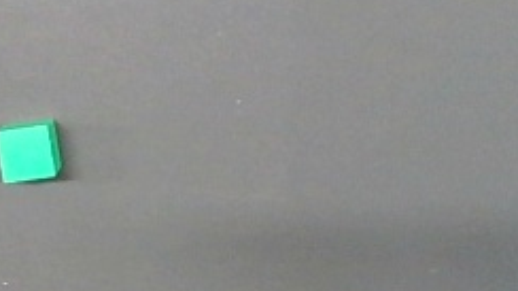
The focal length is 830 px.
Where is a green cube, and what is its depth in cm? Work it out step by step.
Location: (30, 145)
Edges: (25, 124), (32, 181)
Apparent size = √((32 - 25)² + (181 - 124)²) = 57 px
Actual size ≈ 3.9 cm
Distance = focal length × actual size / apparent size = 830 × 3.9 / 57 = 56.8 cm
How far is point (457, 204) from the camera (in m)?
0.58
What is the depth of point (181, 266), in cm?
59.6
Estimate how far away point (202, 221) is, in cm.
58.9
